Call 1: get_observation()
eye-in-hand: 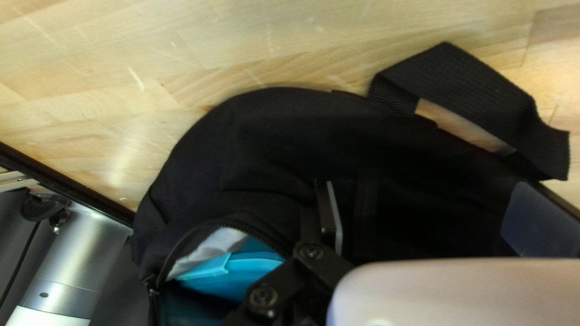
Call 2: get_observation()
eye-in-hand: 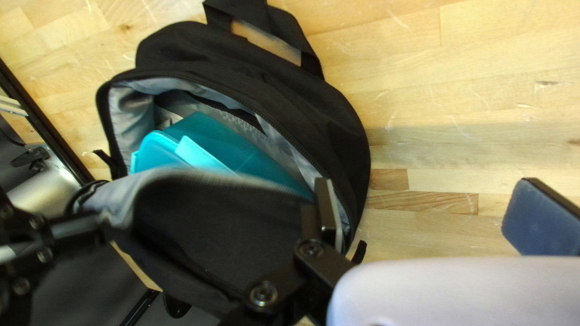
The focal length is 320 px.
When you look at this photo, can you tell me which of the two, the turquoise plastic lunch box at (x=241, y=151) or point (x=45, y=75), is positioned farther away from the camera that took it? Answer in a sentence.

My answer is point (x=45, y=75).

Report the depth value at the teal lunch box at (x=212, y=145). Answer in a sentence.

The depth is 0.297 meters.

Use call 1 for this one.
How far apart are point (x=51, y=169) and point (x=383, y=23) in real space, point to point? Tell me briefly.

~0.426 meters

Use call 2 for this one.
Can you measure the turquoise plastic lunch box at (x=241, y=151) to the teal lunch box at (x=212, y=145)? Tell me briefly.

Looks like 0.029 meters.

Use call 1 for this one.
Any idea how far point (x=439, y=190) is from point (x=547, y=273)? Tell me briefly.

roughly 0.116 meters

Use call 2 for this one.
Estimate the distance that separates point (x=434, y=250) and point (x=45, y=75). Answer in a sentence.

I'd say 0.582 meters.

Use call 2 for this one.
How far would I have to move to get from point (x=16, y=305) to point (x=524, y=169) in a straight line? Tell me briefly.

0.386 meters

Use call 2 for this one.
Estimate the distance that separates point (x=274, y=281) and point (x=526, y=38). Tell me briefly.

Close to 0.235 meters.

